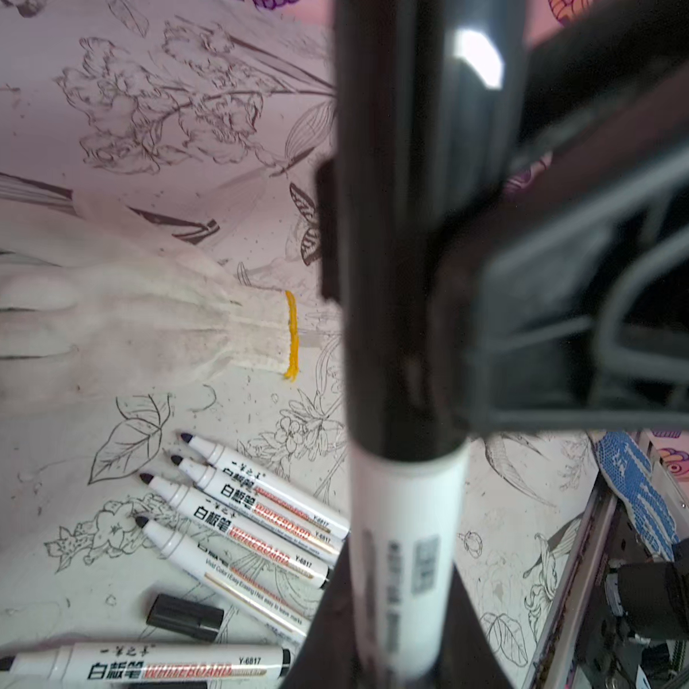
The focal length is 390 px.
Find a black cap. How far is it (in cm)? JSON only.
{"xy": [180, 615], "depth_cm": 19.5}
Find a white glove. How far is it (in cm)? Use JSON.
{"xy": [114, 317], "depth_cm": 23.5}
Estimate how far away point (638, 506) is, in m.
0.51
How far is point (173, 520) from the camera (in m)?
0.22
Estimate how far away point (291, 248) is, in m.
0.35
